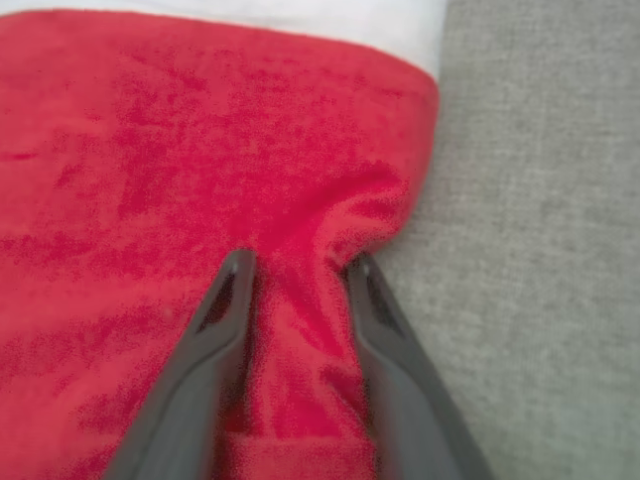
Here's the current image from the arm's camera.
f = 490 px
Q: Estimate how far the spot at pixel x=49, y=246 lies from the spot at pixel x=574, y=132 in the physical scene.
A: ~11.3 cm
Q: What's the range from the camera to the spot at pixel x=220, y=388?
A: ~7.3 cm
Q: How far is the spot at pixel x=563, y=189 located from the spot at pixel x=590, y=297?
A: ~2.5 cm
Q: Can you tell if the spot at pixel x=49, y=246 is more than 19 cm away from the camera?
A: No
Q: Is the spot at pixel x=574, y=132 or is the spot at pixel x=590, y=297 the farther one from the camera?
A: The spot at pixel x=574, y=132
Q: How far away does the spot at pixel x=563, y=189 sit from the point where this was shot?
A: ~9.8 cm
Q: In this picture, how far from the camera is the spot at pixel x=574, y=180?
A: ~9.9 cm
